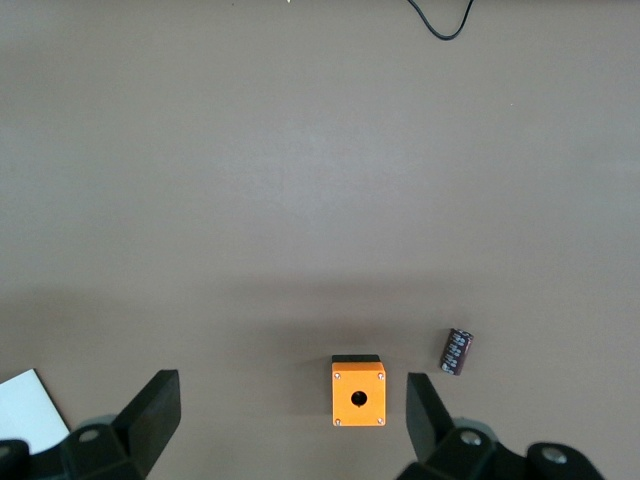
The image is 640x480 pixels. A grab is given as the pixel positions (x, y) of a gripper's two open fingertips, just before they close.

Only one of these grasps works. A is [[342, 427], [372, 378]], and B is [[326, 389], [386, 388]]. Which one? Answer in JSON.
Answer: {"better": "B", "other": "finger_hits_object"}

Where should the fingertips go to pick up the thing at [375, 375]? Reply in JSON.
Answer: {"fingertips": [[325, 389], [387, 388]]}

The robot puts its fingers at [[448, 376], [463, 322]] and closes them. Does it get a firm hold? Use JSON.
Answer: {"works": true}

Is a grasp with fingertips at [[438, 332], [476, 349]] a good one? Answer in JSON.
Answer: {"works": true}

